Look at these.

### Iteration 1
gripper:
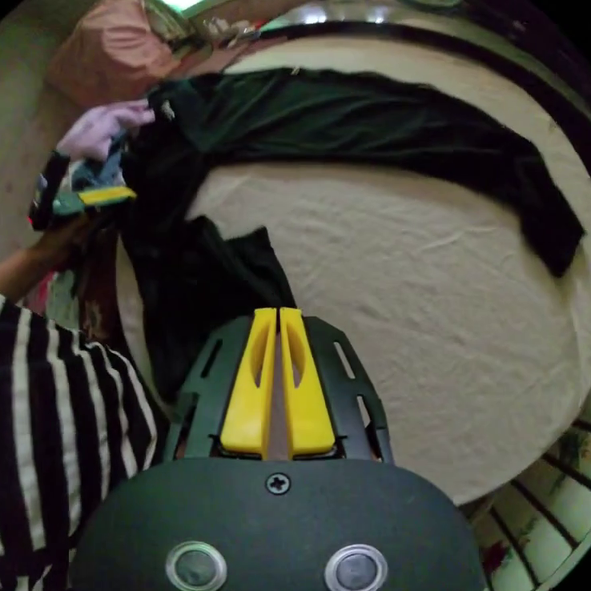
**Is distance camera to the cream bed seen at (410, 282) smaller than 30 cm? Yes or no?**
Yes

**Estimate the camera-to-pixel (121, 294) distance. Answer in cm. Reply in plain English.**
The camera is 38.9 cm from pixel (121, 294).


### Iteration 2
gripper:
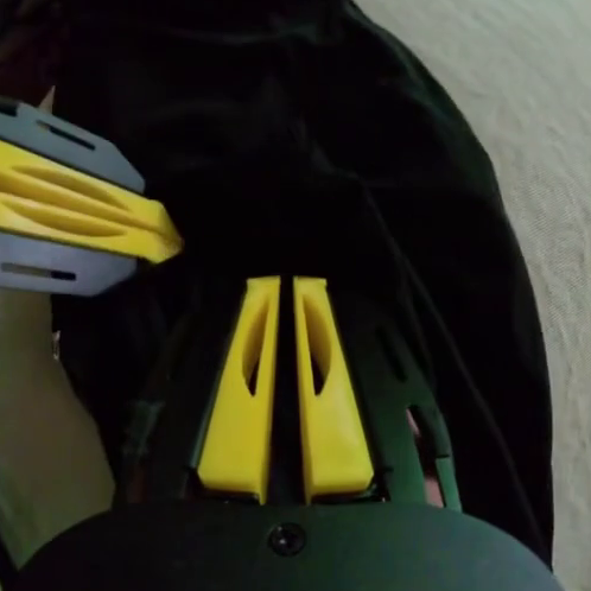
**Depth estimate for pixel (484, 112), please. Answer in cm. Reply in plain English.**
Its depth is about 20.5 cm.

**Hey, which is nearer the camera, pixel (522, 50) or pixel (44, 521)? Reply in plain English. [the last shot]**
Closer: pixel (44, 521)

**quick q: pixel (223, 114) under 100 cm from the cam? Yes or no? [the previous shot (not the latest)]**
Yes

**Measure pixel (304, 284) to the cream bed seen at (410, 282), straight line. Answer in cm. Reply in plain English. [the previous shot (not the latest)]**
That's roughly 13.1 cm.

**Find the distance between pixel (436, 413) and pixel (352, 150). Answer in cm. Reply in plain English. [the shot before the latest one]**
Looks like 37.1 cm.

